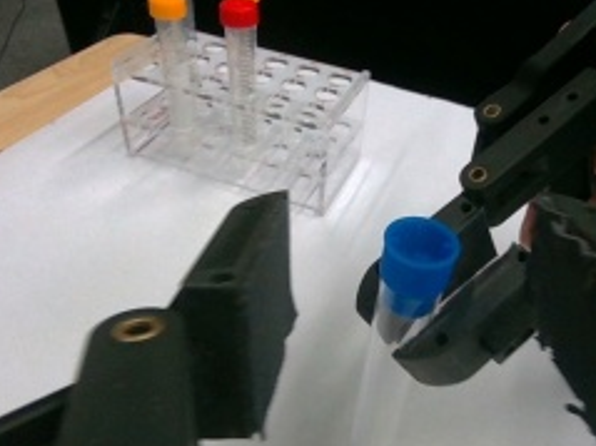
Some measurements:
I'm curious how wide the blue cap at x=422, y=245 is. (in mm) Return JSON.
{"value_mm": 15}
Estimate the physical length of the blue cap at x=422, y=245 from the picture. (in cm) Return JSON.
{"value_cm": 2.2}
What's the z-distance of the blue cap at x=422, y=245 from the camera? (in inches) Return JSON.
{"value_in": 4.8}
